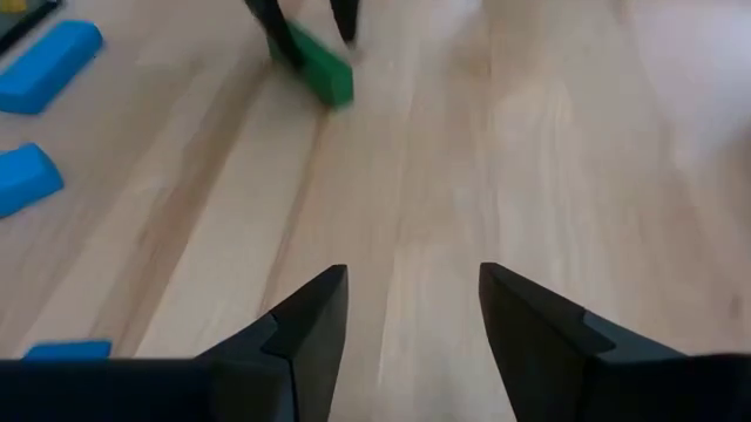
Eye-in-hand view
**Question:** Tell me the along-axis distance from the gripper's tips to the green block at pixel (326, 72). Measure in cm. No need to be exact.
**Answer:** Approx. 12 centimeters.

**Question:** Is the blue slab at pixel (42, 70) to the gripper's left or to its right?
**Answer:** Left.

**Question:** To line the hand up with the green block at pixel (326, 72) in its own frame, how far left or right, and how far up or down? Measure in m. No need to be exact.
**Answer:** 0.04 meters to the left, 0.05 meters up.

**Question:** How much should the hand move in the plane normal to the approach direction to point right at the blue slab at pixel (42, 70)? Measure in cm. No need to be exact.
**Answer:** 21 centimeters to the left, 6 centimeters up.

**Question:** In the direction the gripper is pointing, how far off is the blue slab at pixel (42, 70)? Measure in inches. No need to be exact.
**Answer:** Approx. 6 inches.

